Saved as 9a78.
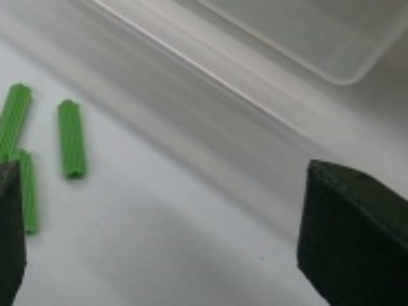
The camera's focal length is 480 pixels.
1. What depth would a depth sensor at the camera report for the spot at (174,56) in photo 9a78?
16.3 centimetres.
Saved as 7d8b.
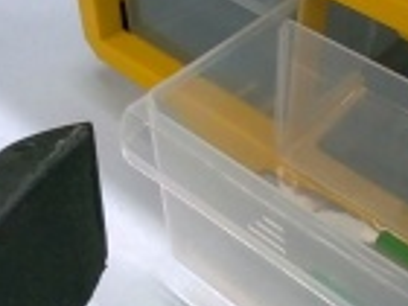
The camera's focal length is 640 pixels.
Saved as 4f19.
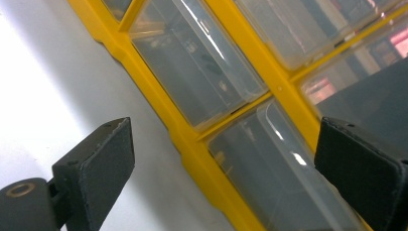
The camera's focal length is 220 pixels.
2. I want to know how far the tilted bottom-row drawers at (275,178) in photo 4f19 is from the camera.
17.4 centimetres.
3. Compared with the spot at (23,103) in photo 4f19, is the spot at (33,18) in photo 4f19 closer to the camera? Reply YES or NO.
NO.
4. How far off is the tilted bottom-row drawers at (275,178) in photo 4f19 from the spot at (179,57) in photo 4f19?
12.4 centimetres.
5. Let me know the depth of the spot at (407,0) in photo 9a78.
19.1 centimetres.
